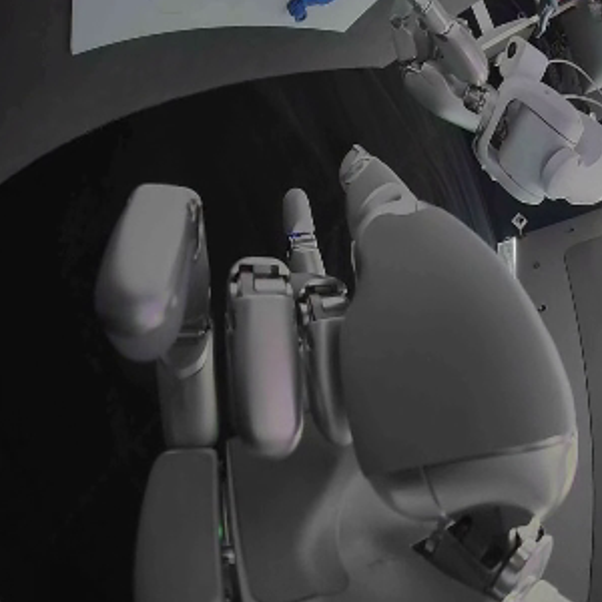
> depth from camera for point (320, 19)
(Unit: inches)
11.4in
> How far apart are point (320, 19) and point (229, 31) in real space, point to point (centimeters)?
13.7cm
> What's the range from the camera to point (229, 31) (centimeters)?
24.2cm
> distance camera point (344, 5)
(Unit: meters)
0.279m
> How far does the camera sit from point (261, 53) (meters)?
0.318m
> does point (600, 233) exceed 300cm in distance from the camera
no
